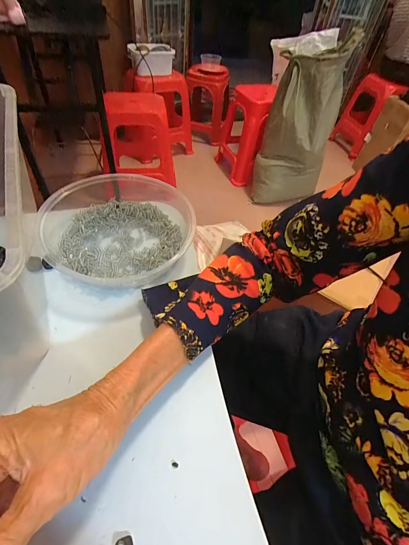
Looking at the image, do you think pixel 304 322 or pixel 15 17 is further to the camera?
pixel 15 17

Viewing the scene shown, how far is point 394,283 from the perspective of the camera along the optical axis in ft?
0.802

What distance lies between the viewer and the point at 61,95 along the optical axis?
1348 millimetres

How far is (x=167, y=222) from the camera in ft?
1.283

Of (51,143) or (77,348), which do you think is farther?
(51,143)

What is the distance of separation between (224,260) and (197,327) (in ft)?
0.249

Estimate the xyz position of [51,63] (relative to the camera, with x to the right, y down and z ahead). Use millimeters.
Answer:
(-657, -902, 1195)

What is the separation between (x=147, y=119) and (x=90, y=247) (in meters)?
1.231

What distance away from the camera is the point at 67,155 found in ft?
6.014

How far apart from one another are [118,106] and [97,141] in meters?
0.452

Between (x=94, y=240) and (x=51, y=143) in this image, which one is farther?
(x=51, y=143)

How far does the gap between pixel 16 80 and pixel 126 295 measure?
4.428 feet

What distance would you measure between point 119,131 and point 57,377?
1.610 m

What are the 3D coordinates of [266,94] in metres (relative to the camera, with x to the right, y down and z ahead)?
(0.359, -1.034, 1.613)

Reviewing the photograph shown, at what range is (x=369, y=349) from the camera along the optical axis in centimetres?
27.5

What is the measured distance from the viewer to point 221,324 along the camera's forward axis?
280 mm

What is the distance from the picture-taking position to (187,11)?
1.771m

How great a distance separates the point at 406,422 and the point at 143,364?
223 millimetres

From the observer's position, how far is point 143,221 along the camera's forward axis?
39.2cm

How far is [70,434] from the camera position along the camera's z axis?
0.166 meters

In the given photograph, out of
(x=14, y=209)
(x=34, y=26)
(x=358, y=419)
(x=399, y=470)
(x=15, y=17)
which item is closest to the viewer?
(x=399, y=470)

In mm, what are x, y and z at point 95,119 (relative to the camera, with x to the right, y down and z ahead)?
(-584, -819, 1484)

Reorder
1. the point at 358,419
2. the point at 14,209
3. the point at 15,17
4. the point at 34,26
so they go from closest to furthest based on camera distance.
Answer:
the point at 358,419
the point at 14,209
the point at 15,17
the point at 34,26
